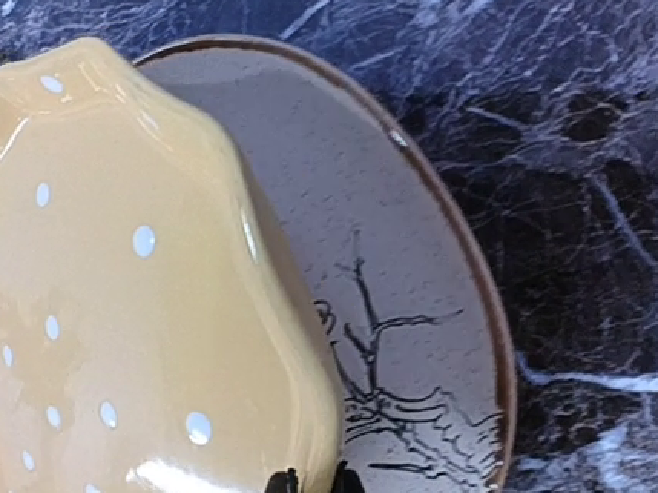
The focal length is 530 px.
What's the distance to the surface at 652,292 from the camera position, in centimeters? 12.3 centimeters
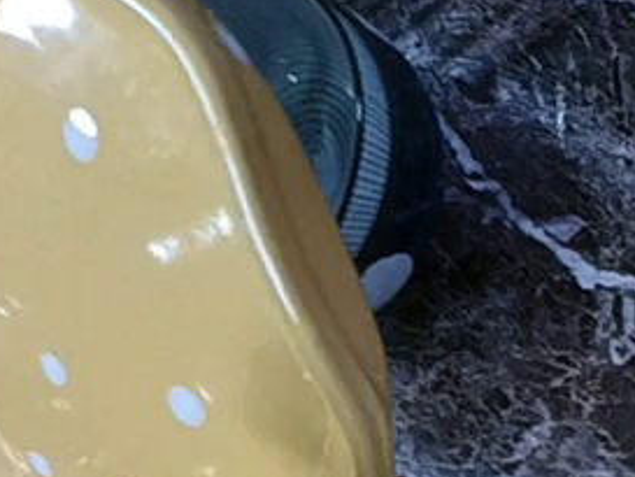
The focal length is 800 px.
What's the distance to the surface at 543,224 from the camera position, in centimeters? 24.8 centimeters
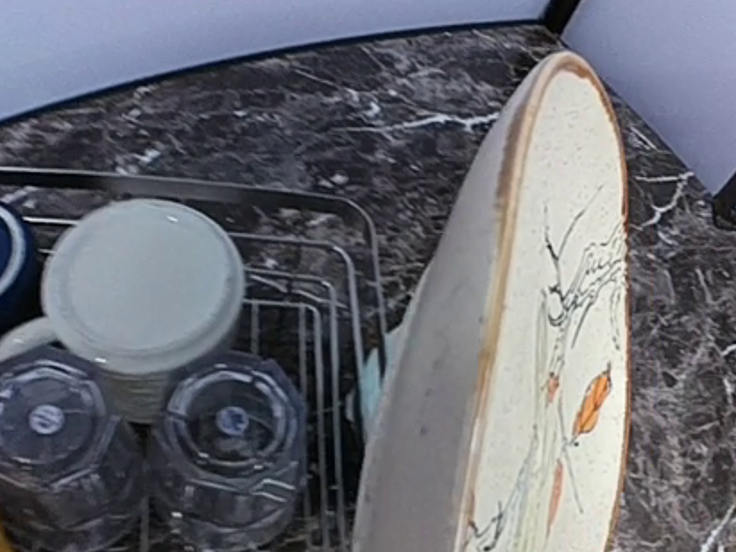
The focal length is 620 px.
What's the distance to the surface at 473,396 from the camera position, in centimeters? 6.7 centimeters
